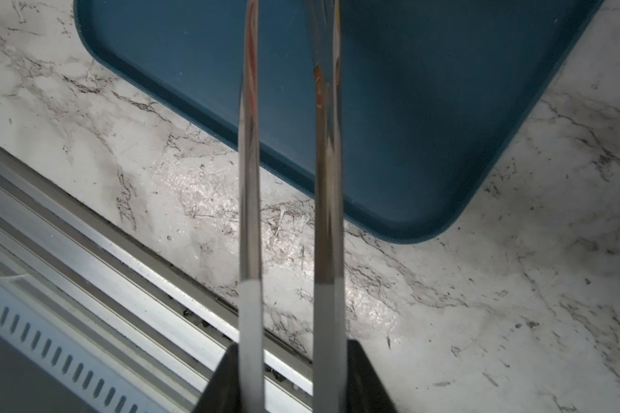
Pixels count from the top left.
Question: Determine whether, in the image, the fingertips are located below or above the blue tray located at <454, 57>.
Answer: below

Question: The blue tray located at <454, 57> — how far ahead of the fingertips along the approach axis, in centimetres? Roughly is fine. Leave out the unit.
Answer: 13

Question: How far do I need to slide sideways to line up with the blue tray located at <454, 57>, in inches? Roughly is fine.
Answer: 4 to the right

